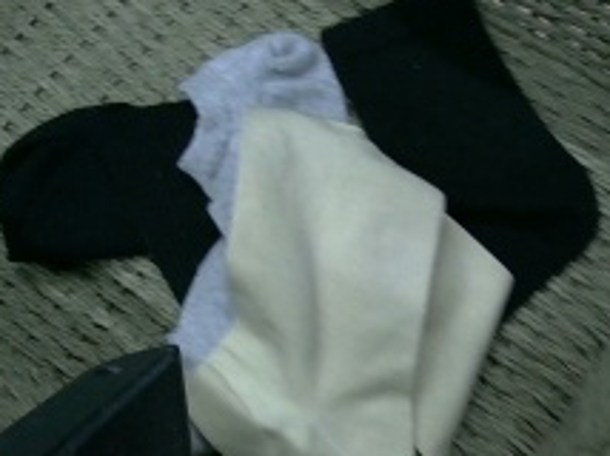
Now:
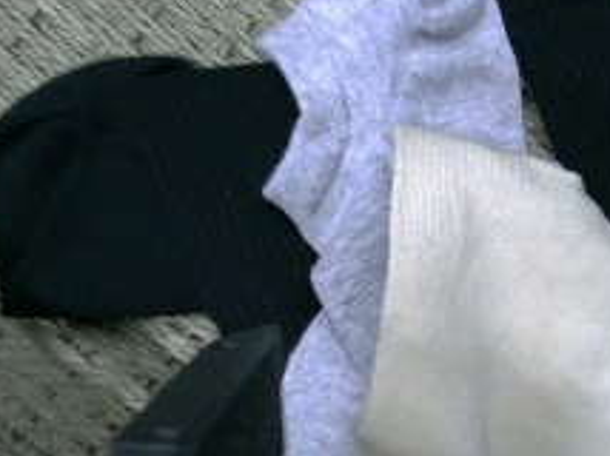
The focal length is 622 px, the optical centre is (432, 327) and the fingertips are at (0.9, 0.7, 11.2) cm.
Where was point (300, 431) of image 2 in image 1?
[202, 301]
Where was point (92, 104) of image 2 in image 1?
[72, 131]
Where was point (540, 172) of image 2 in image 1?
[333, 125]
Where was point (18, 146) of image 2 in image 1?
[24, 162]
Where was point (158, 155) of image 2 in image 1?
[114, 156]
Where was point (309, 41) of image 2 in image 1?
[205, 80]
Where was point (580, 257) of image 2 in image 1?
[359, 167]
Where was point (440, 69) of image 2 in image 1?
[288, 92]
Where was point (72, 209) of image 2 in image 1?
[58, 195]
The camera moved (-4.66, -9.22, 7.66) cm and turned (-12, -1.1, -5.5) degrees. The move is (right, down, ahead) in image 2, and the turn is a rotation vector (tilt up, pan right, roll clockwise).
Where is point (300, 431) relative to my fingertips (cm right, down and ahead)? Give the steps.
In image 1: (202, 301)
Lens distortion: small
With the camera's turn undone = (202, 301) rotated by (12, 1.1, 5.5) degrees = (218, 146)
Parallax in y = 146 − 431 = -285 px
Pixels from centre = 146 − 327 = -181 px
Depth = (focal length × move down − pixels from centre × move ahead) / parallax = (622 × (-9.22) − (-181) × 7.66) / (-285) = (-5734.84 − (-1386.46)) / (-285) = -4348.38 / (-285) = 15.3 cm
Right of the camera = (x − centre x) × depth / focal length = (300 − 432) × 15.3 / 622 = -3.2 cm
Down from the camera = (y − centre y) × depth / focal length = (431 − 327) × 15.3 / 622 = 2.6 cm
From the fingertips = (right, down, depth) − fingertips = (-3.2, 2.6, 15.3) − (0.9, 0.7, 11.2) = (-4.1, 1.9, 4.1) cm
If I closed now, would that point be between the fingertips? no
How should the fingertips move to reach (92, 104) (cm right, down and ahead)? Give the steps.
In image 1: (72, 131)
Lens distortion: small
With the camera's turn undone = (72, 131) rotated by (12, 1.1, 5.5) degrees = (81, -59)
Parallax in y = -59 − 104 = -163 px
Pixels from centre = -59 − 327 = -386 px
Depth = (focal length × move down − pixels from centre × move ahead) / parallax = (622 × (-9.22) − (-386) × 7.66) / (-163) = (-5734.84 − (-2956.76)) / (-163) = -2778.08 / (-163) = 17.0 cm
Right of the camera ≈ -9.4 cm
Down from the camera ≈ -6.2 cm
From the fingertips = (right, down, depth) − fingertips = (-9.4, -6.2, 17.0) − (0.9, 0.7, 11.2) = (-10.3, -6.9, 5.8) cm
If I closed now, would that point be between the fingertips? no
